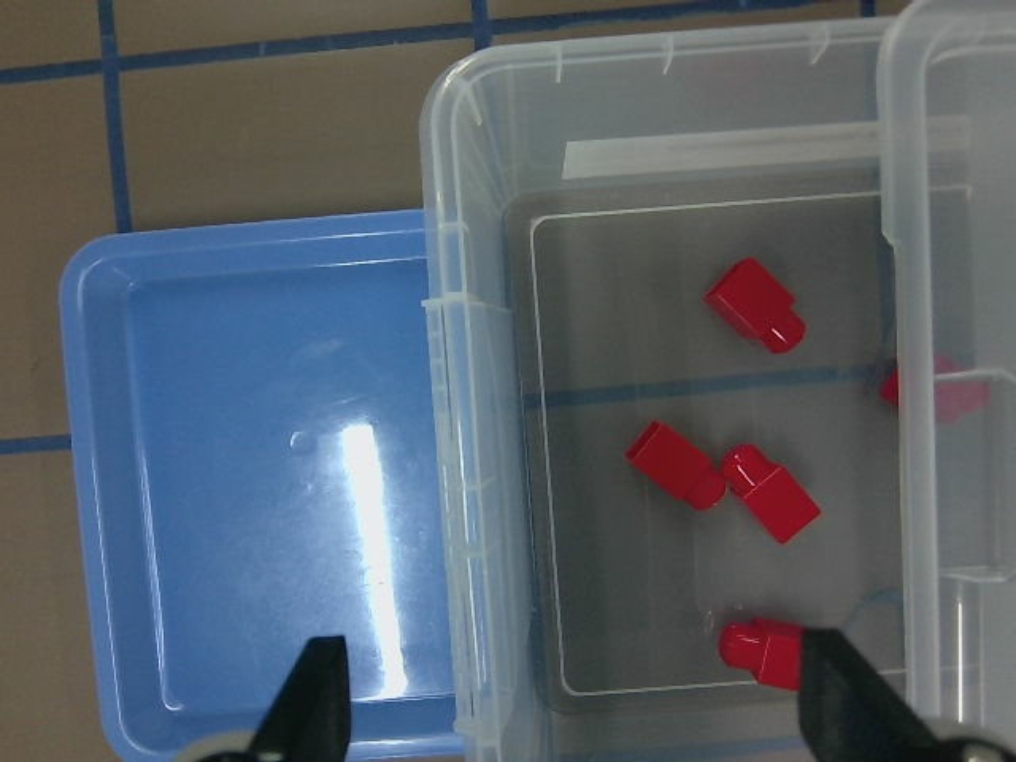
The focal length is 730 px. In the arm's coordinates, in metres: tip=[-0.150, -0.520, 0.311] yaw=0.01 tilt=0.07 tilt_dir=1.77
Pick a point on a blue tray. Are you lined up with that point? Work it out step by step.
Blue tray: at (240, 478)
Going straight down, the gripper lands at: (539, 457)
Gap right in the picture ≈ -0.194 m
Gap up in the picture ≈ -0.012 m
Picture right, in the arm's axes = (cos(yaw), sin(yaw)) = (cos(0.01), sin(0.01)) = (1.000, 0.010)
Picture up, in the arm's axes = (-sin(yaw), cos(yaw)) = (-0.010, 1.000)
Move = gap right * picture right + gap up * picture up = -0.194 * (1.000, 0.010) + (-0.012) * (-0.010, 1.000) = (-0.194, -0.014) m
Goal = tip + move = (-0.150, -0.520) + (-0.194, -0.014) = (-0.344, -0.534) m
Distance to move = sqrt((-0.194)^2 + (-0.014)^2) = 0.195 m
Lined up (within 0.02 m)? 0.195 >= 0.02, so no
